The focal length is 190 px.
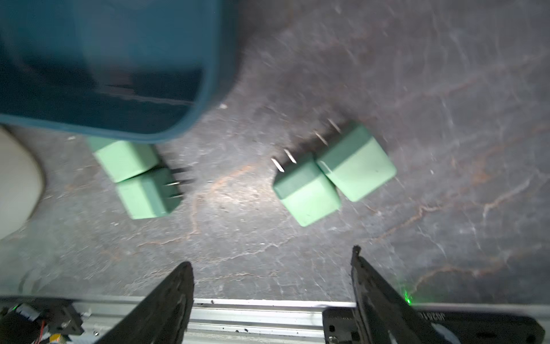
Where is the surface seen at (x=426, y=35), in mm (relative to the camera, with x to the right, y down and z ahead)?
(107, -86, 132)

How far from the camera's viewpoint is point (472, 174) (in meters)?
0.155

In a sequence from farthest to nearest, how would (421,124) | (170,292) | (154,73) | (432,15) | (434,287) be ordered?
(434,287) > (154,73) > (421,124) > (432,15) > (170,292)

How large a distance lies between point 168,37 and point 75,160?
180 millimetres

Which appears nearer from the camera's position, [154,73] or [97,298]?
[154,73]

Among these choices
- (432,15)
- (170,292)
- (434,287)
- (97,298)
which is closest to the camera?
(170,292)

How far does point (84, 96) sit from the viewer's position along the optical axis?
186 millimetres

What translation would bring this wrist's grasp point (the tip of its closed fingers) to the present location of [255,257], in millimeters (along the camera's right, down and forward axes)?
(-18, 45, 127)

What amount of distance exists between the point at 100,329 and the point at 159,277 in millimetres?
196

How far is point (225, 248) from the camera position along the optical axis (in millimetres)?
225

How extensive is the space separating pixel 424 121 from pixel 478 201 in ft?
0.269

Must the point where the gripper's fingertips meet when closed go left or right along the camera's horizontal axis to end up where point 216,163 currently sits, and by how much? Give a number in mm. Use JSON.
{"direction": "left", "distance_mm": 54}

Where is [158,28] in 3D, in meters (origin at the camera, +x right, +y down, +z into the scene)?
(-0.094, -0.108, 0.160)

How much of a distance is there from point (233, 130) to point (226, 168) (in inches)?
1.46

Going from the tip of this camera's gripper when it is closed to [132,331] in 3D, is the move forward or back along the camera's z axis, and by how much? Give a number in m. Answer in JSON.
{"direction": "back", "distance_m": 0.041}

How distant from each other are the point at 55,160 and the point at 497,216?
0.454 meters

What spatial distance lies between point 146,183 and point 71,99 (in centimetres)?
9.7

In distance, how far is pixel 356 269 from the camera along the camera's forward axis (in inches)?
3.51

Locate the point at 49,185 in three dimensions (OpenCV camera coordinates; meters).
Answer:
(-0.281, 0.020, 0.243)

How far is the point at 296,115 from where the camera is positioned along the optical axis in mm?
164

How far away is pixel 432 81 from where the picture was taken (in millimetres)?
140

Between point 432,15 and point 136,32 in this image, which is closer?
point 432,15

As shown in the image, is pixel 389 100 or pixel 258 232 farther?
pixel 258 232

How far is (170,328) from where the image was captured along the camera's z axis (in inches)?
2.88

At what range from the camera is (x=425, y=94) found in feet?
0.471

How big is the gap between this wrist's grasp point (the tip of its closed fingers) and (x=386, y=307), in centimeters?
4.9

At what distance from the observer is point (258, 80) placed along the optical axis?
160 mm
